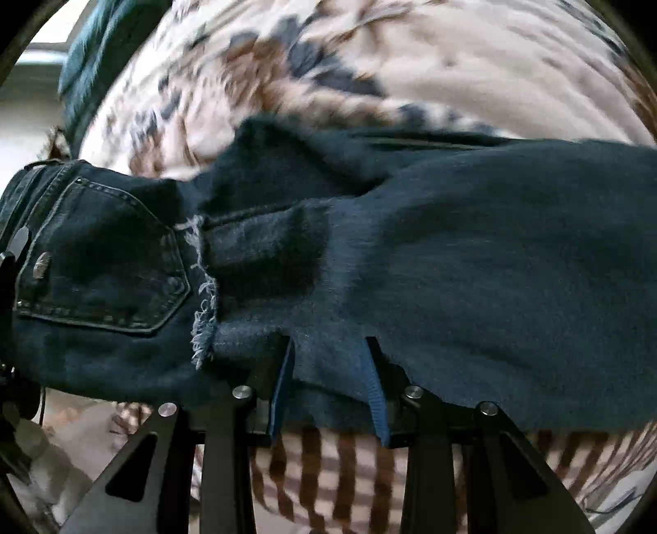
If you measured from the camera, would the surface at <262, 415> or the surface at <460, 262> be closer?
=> The surface at <262, 415>
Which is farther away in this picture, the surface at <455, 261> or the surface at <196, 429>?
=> The surface at <455, 261>
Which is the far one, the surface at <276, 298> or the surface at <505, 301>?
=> The surface at <276, 298>
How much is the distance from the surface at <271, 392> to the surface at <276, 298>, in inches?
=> 2.6in
